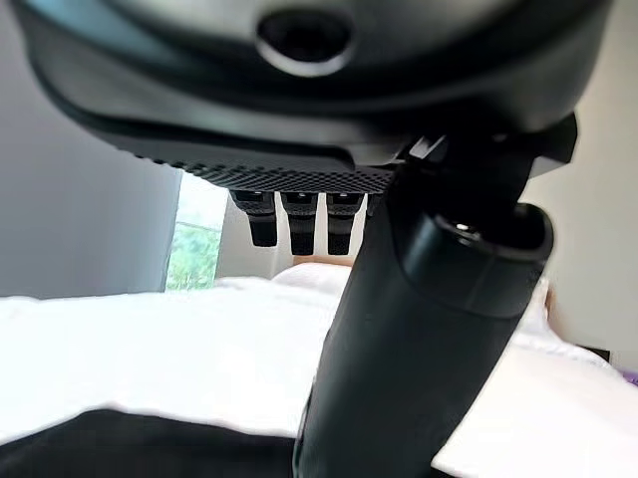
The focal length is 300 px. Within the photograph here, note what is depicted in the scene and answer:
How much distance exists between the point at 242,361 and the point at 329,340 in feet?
1.592

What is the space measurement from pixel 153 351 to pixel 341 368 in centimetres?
54.8

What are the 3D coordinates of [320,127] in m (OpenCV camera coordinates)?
(-0.002, -0.021, 0.051)

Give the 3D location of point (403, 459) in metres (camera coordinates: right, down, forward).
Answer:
(0.016, 0.047, 0.069)

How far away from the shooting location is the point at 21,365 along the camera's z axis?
1.299 feet

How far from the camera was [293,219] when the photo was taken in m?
0.176

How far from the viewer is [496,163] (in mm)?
54

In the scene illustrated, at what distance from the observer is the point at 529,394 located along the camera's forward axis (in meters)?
0.548

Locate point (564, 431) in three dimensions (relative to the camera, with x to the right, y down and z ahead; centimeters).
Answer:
(32.6, 25.5, 42.6)

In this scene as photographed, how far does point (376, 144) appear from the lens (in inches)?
2.21

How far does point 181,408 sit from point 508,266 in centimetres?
40.6

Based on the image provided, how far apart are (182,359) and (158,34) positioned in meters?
0.533

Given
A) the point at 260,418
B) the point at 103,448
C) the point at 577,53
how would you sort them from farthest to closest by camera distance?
1. the point at 260,418
2. the point at 103,448
3. the point at 577,53

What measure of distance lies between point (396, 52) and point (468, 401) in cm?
6.4

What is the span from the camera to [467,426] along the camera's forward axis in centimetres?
40.3

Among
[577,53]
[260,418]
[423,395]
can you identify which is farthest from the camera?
[260,418]

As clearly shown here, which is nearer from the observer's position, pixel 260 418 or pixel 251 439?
pixel 251 439

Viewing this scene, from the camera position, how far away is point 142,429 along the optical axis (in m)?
0.244

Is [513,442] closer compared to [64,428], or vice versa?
[64,428]

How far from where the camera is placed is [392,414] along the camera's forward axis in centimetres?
6.4

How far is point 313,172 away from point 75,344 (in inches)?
24.12

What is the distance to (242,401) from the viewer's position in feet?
1.253
